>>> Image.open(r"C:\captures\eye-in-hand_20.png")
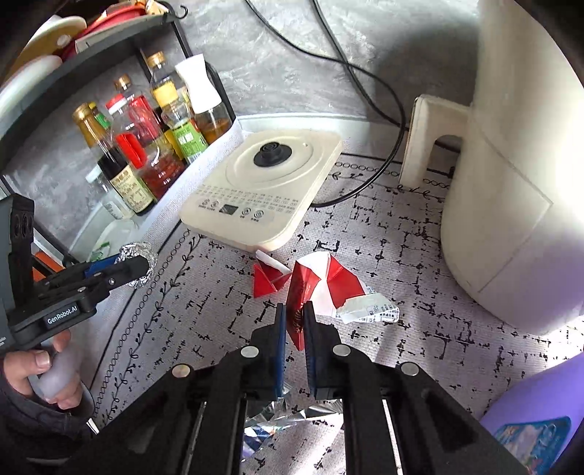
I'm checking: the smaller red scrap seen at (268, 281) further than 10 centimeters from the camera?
Yes
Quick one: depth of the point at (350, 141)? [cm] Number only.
30.6
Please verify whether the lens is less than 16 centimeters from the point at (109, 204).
No
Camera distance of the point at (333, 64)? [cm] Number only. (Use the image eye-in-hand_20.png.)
22.4
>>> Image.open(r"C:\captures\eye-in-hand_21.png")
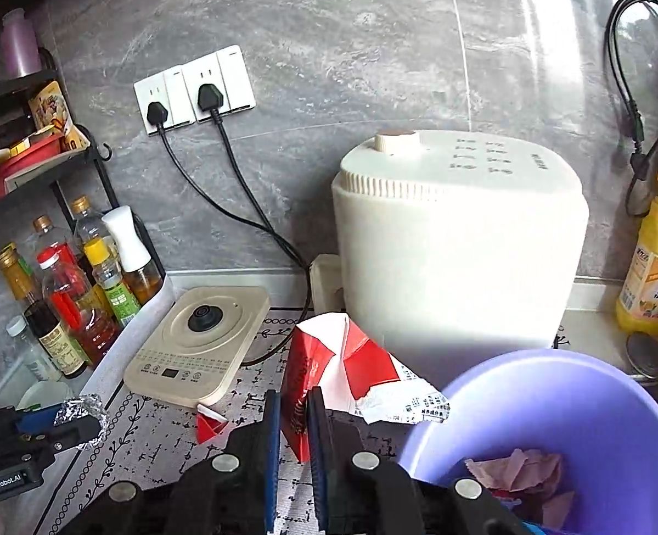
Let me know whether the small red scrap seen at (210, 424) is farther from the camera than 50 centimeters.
No
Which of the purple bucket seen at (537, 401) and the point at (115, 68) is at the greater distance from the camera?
point at (115, 68)
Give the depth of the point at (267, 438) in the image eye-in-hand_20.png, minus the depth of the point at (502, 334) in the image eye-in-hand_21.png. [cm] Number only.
-7.7
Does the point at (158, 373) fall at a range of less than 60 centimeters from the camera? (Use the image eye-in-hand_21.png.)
Yes
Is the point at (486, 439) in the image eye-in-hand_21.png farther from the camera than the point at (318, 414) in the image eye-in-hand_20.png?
Yes
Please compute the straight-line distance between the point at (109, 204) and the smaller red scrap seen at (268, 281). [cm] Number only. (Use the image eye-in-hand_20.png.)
37.1
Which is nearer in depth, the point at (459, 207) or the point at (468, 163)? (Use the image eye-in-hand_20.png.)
point at (468, 163)
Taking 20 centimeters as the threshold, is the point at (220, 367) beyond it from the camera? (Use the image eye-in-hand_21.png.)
Yes
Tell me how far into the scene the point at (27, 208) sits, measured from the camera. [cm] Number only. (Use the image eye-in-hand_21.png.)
43.1
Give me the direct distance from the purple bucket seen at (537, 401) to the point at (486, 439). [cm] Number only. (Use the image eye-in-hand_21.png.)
4.7
